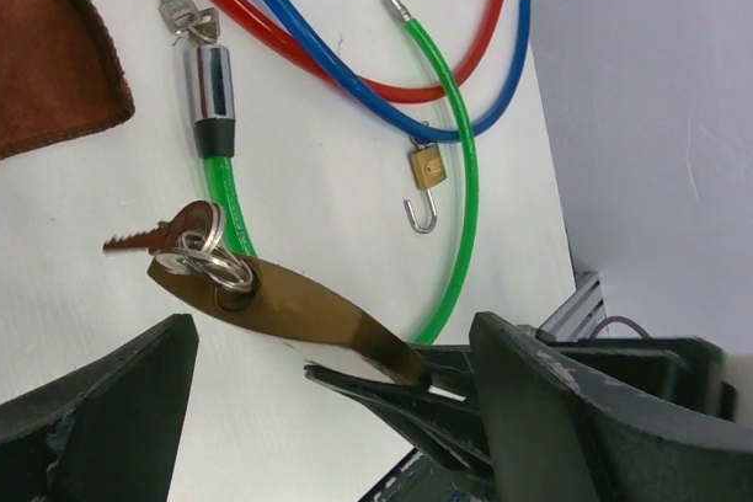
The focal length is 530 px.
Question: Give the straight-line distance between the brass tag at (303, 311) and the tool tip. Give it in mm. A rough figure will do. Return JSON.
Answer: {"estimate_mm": 10}

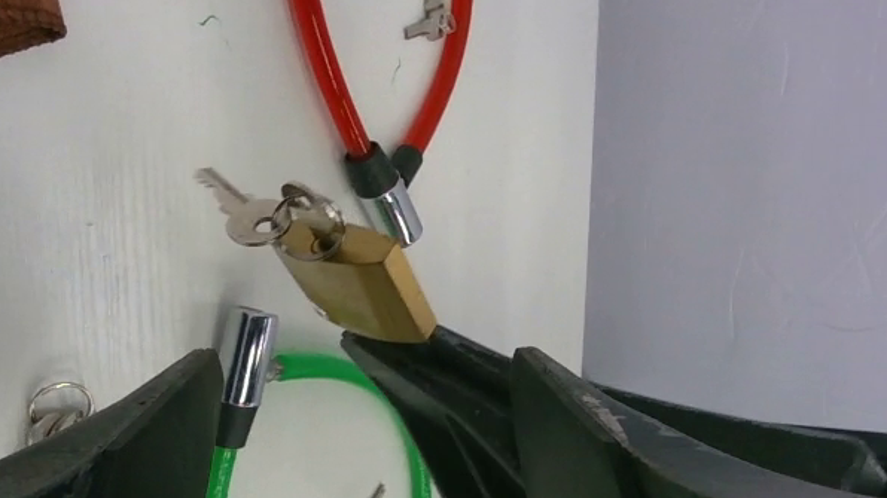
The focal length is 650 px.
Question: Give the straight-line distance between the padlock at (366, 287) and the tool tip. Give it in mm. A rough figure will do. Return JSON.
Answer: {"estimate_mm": 17}

